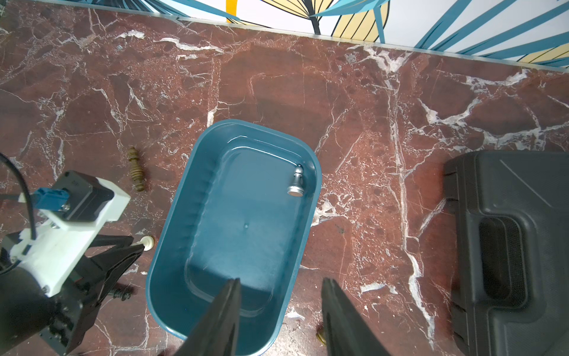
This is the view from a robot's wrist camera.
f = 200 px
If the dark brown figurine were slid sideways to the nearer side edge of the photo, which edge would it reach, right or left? left
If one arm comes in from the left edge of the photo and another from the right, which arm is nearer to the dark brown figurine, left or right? left
